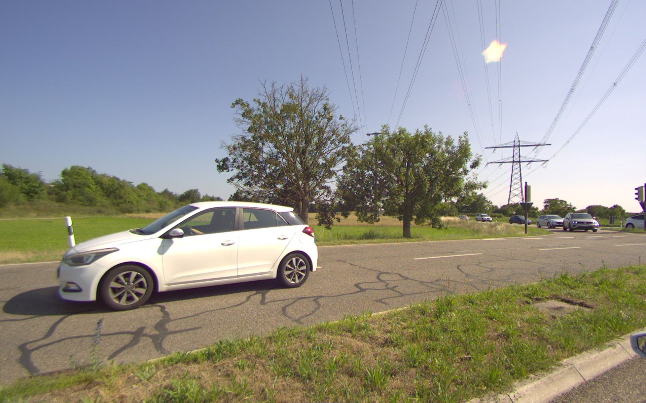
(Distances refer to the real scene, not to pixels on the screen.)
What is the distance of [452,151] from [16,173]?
6819 cm

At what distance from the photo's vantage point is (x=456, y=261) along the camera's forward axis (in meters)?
8.69

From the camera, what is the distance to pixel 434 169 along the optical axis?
16.5m

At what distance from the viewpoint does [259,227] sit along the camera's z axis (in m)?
5.87

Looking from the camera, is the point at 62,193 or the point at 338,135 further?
the point at 62,193

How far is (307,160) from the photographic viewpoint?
15990 mm

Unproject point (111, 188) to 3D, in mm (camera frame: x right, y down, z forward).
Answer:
(-48477, -3430, 75127)

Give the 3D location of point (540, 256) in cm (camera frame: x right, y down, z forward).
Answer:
(628, 149, 969)

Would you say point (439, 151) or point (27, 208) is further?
point (27, 208)

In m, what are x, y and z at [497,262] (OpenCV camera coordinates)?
(4.44, 1.46, 8.56)

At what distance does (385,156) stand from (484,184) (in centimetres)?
560

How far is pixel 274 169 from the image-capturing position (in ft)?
52.9

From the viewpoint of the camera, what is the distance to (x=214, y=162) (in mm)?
15110

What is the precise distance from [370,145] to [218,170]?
822 centimetres

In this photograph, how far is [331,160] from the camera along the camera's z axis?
1410 cm

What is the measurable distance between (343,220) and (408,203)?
34.5 metres

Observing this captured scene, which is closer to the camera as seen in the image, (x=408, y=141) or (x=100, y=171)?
(x=408, y=141)

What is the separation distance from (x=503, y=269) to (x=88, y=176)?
8211cm

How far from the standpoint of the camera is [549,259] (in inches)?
360

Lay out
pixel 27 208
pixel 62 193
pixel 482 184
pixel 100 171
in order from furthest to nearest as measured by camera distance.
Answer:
pixel 100 171 → pixel 62 193 → pixel 27 208 → pixel 482 184

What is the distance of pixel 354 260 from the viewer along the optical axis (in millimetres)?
8468

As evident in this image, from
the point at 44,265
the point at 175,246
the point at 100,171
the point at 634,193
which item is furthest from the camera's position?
the point at 100,171

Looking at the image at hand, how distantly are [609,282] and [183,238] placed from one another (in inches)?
277
